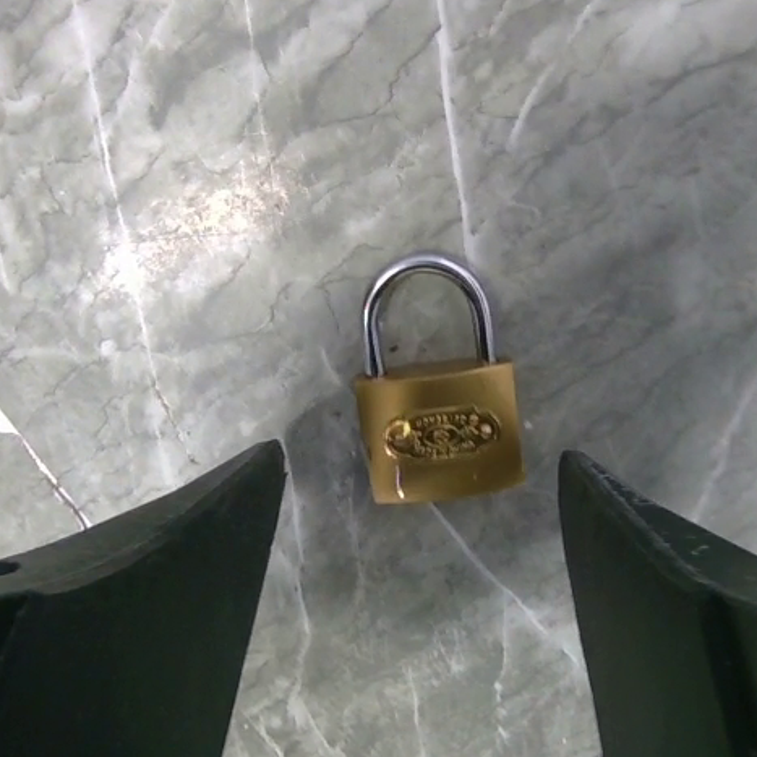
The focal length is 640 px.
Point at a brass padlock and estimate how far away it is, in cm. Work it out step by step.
Position in the image: (438, 420)
Edges: (419, 254), (448, 497)
Size in pixels = √((448 - 419)² + (497 - 254)²) = 245 px
Physical size ≈ 5.7 cm
Distance from the camera = focal length · physical size / size in pixels = 640 · 5.7 / 245 = 14.9 cm
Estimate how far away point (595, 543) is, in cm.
11.1
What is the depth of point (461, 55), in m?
0.136
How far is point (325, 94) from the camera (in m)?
0.137
